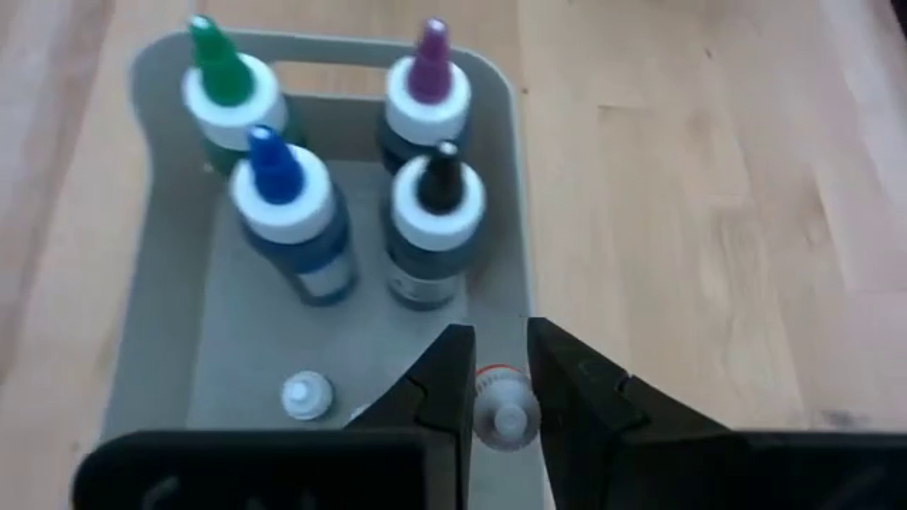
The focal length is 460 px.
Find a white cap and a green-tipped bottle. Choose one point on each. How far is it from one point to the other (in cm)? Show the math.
White cap: pixel (306, 395), depth ≈ 18.9 cm
Green-tipped bottle: pixel (234, 99), depth ≈ 13.4 cm
Difference in the image plane ≈ 10.3 cm
Depth difference = 18.9 - 13.4 = 5.5 cm
Total distance = √(difference in the image plane² + depth difference²) = √(10.3² + 5.5²) = 11.7 cm
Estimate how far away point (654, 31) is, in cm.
30.8
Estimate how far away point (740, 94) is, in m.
0.30
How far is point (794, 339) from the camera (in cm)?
24.9
